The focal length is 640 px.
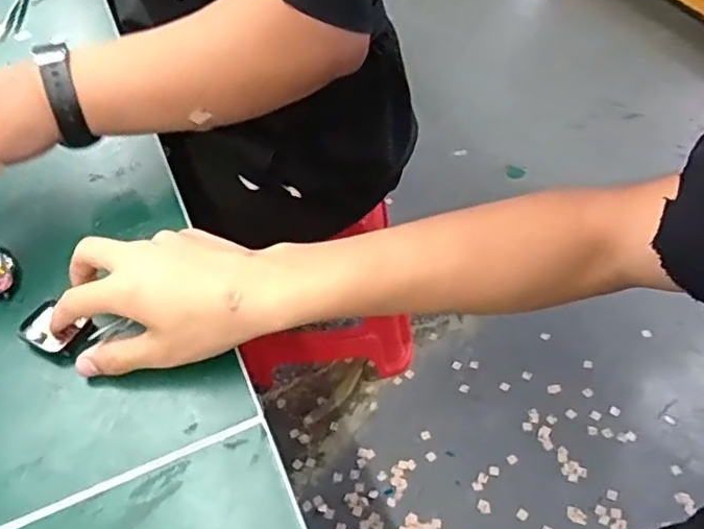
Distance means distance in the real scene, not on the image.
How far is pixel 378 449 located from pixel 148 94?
0.826 meters

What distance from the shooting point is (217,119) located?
1.715 ft

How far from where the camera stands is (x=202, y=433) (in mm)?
390

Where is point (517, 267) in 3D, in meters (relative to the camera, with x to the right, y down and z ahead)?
(0.107, 0.002, 0.408)

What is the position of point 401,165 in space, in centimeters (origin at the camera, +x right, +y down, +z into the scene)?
(6.4, -13.0, 83.5)

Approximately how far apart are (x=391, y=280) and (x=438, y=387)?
0.849 m

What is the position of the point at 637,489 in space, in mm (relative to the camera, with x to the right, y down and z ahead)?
(468, 369, 1039)

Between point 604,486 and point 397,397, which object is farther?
point 397,397

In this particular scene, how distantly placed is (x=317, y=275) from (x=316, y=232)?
1.333 ft

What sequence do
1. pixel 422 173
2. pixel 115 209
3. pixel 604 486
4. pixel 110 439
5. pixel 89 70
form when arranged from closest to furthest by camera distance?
pixel 110 439 < pixel 89 70 < pixel 115 209 < pixel 604 486 < pixel 422 173

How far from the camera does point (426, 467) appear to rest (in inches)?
43.58

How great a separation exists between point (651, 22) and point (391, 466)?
1749 mm

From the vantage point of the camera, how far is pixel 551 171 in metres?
1.714

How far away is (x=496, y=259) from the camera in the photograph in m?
0.406

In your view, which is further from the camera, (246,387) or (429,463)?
(429,463)

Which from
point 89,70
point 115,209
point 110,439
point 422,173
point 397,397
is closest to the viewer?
point 110,439

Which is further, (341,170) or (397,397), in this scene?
(397,397)

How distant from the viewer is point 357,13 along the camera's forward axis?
52.5 centimetres

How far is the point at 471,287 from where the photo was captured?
1.370 ft

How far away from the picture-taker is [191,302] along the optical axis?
0.395m

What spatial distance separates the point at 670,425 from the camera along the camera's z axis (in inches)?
43.61

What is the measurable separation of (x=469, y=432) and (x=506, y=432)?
64mm

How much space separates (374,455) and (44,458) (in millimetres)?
807
